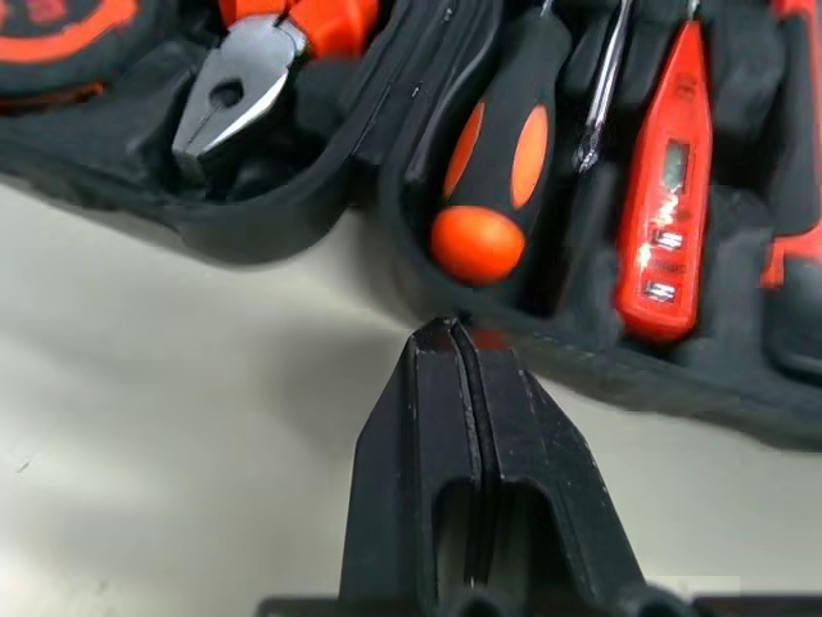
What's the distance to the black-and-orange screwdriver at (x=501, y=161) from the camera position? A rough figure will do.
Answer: 4 inches
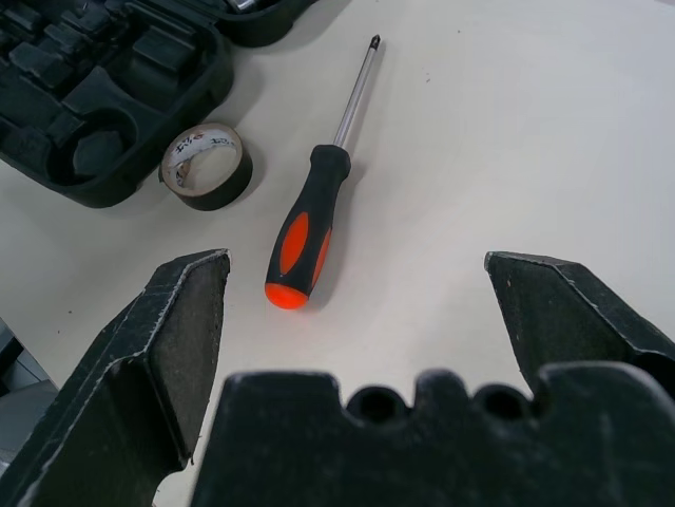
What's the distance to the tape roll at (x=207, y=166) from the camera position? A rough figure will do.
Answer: 10 inches
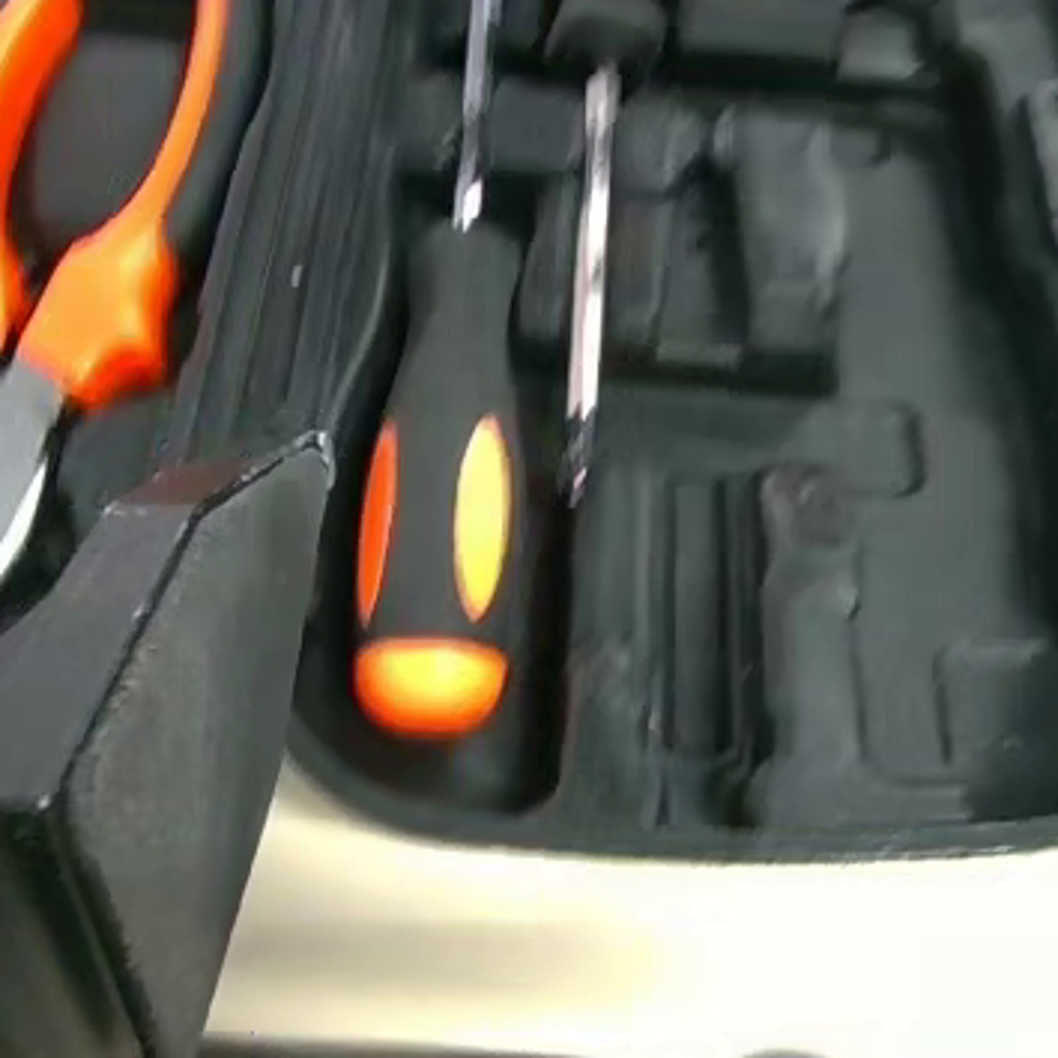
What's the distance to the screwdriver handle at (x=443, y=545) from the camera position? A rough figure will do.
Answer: 7 inches
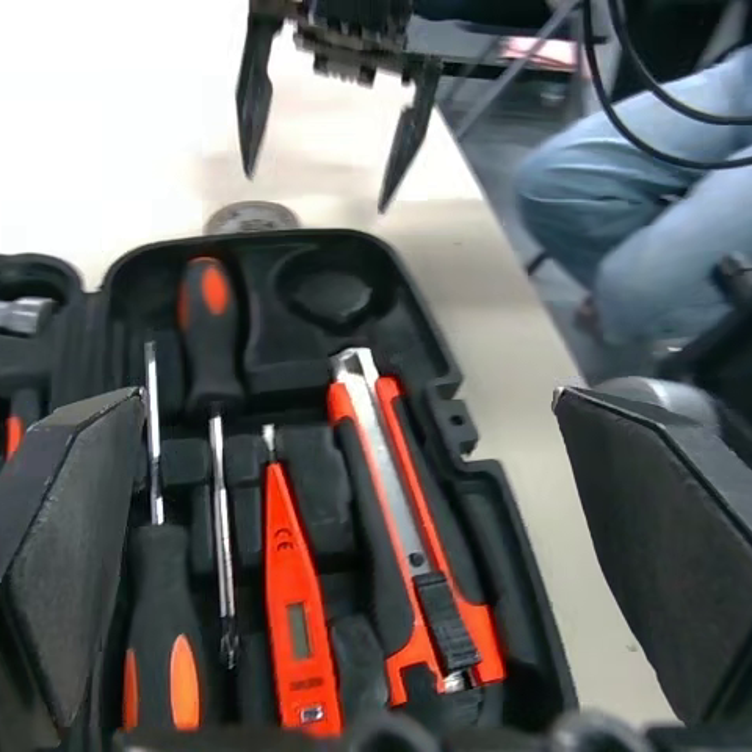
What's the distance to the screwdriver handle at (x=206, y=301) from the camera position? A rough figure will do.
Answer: 11 inches
